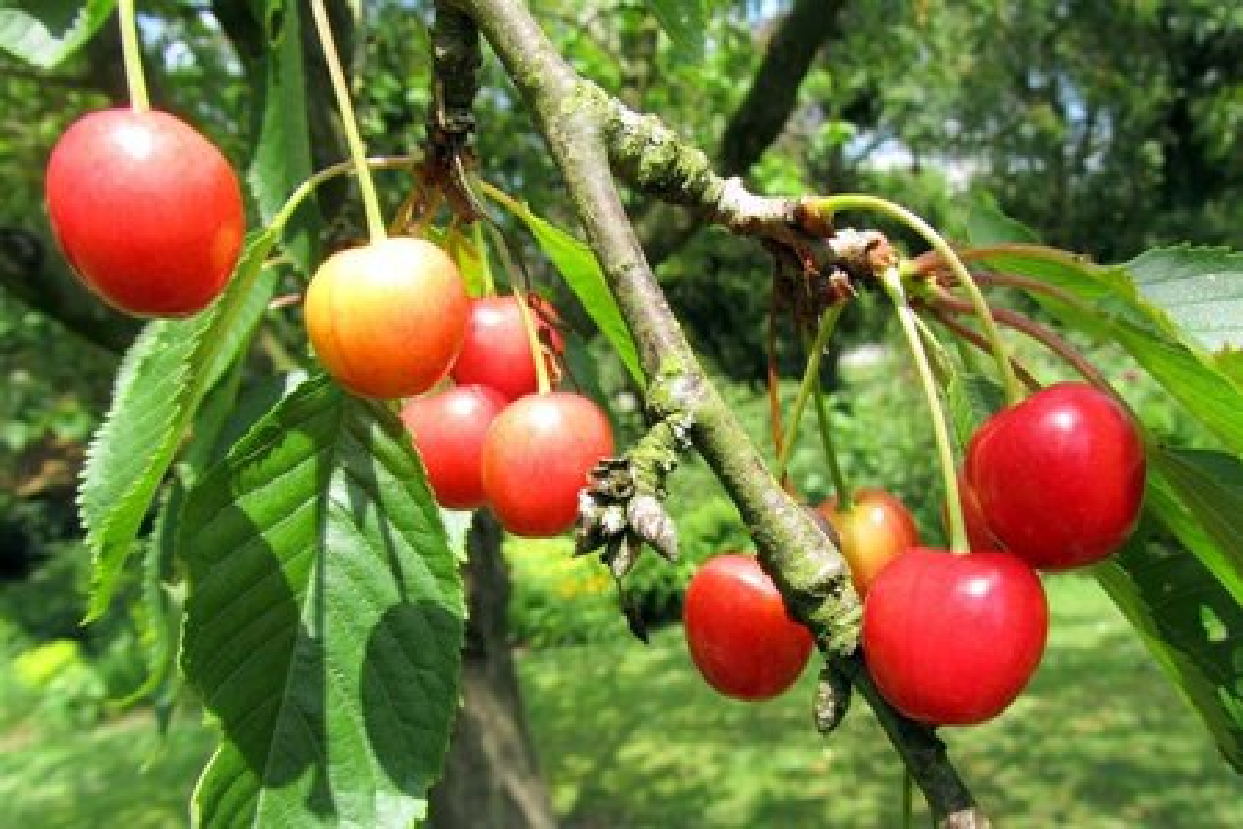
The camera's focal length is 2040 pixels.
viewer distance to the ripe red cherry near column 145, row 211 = 21 cm
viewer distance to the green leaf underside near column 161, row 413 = 30 cm
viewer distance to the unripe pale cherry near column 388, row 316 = 21 cm
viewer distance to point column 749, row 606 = 25 cm
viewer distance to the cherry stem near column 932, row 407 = 22 cm
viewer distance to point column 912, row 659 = 20 cm
